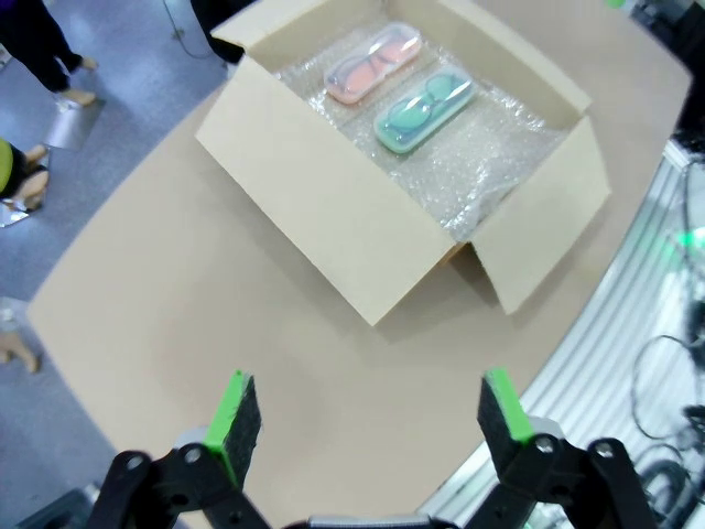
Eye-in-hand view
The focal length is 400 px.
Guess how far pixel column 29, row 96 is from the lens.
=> ~162.4 centimeters
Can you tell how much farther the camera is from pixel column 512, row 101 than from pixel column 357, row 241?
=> ~7.7 centimeters
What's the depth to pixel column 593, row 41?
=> ~56.0 centimeters
